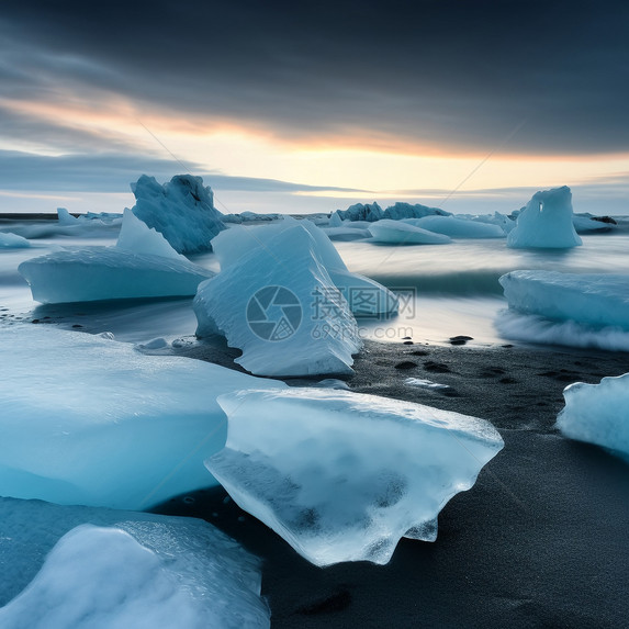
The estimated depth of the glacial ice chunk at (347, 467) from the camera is 1.54 m.
